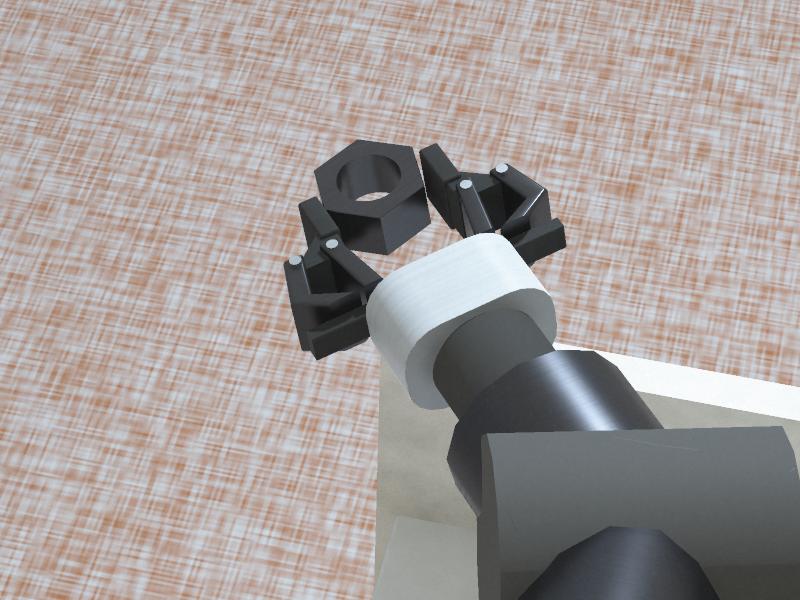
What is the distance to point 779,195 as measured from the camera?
7.854 ft

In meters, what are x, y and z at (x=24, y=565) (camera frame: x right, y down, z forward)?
(-0.289, 0.205, 2.091)

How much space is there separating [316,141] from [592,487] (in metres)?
1.587

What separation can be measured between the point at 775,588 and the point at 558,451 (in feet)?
0.267

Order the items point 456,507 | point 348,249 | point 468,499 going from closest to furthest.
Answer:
1. point 468,499
2. point 348,249
3. point 456,507

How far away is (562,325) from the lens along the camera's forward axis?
2.279 metres

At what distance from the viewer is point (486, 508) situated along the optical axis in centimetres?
89.3

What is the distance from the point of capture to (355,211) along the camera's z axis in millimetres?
1008

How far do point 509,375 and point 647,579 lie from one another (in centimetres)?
11.0

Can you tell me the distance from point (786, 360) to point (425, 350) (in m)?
1.341

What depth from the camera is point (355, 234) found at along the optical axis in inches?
39.99

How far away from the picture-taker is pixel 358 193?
3.413 feet

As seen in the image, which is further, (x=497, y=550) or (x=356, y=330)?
(x=356, y=330)

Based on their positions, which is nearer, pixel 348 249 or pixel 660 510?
pixel 660 510

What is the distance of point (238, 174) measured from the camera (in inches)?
94.34

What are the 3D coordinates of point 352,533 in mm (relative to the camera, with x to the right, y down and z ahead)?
(-37, 182, 2120)

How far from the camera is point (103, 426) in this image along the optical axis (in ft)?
7.186

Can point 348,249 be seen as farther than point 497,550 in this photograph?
Yes

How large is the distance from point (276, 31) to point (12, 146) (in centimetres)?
28.1

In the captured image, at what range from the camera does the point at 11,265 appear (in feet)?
7.587

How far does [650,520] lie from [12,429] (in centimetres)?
138.9

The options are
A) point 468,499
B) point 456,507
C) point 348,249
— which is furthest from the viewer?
point 456,507

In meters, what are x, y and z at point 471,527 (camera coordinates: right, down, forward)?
(0.035, 0.111, 1.319)
